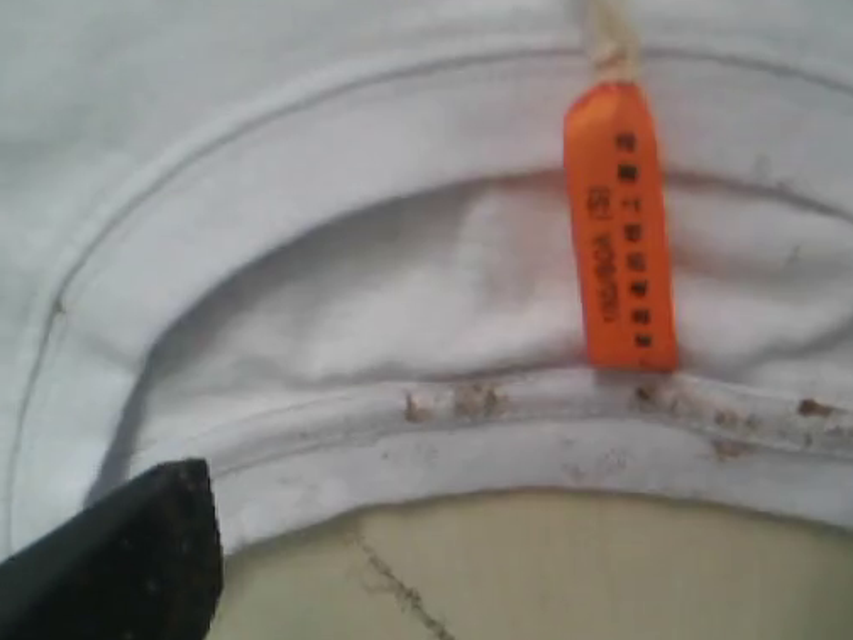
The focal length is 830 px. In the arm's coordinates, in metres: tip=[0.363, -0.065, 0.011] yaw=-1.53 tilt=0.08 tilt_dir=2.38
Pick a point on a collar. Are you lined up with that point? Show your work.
Collar: pixel (503, 415)
Where the gripper would land: (551, 421)
Gap right in the image ≈ -0.008 m
Gap up in the image ≈ 0.001 m
Image right, in the arm's axes = (cos(yaw), sin(yaw)) = (cos(-1.53), sin(-1.53)) = (0.041, -0.999)
Image up, in the arm's axes = (-sin(yaw), cos(yaw)) = (0.999, 0.041)
Move = gap right * image right + gap up * image up = -0.008 * (0.041, -0.999) + 0.001 * (0.999, 0.041) = (0.001, 0.008) m
New position = tip + move = (0.363, -0.065) + (0.001, 0.008) = (0.364, -0.057) m
Distance to move = sqrt(0.001^2 + 0.008^2) = 0.008 m
Lined up (within 0.02 m)? 0.008 < 0.02, so yes
